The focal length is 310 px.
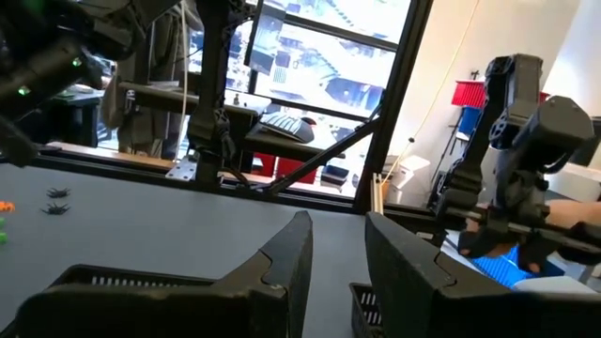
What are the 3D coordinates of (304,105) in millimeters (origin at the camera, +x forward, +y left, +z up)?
(3357, -15, 735)

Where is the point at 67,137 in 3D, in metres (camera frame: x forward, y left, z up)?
(2.031, 1.593, 0.235)

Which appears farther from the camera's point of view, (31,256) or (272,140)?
(272,140)

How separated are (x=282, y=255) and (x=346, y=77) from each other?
3.427 m

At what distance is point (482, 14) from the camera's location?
2.735 meters

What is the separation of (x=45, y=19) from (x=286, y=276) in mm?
378

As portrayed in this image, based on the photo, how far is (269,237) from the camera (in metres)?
0.539

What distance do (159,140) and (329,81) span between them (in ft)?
8.259

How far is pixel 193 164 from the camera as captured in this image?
74.1 centimetres

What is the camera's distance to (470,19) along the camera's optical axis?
2797 mm

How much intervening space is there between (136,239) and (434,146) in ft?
10.612

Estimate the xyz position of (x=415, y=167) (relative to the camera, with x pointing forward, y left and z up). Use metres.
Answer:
(3.370, -1.243, 0.053)

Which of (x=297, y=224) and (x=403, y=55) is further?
(x=403, y=55)

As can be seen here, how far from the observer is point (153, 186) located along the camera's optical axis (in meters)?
0.628

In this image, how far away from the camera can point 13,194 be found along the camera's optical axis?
48.3cm

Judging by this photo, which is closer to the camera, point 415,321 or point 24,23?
point 415,321

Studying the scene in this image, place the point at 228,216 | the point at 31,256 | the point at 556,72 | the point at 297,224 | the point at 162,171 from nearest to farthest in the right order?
the point at 297,224
the point at 31,256
the point at 228,216
the point at 162,171
the point at 556,72

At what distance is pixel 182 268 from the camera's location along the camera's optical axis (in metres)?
0.409

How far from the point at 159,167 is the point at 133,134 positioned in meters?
0.507

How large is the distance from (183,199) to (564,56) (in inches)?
140.95

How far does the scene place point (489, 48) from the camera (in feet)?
9.257

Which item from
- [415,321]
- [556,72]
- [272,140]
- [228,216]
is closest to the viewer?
[415,321]

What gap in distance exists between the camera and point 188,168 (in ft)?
2.343
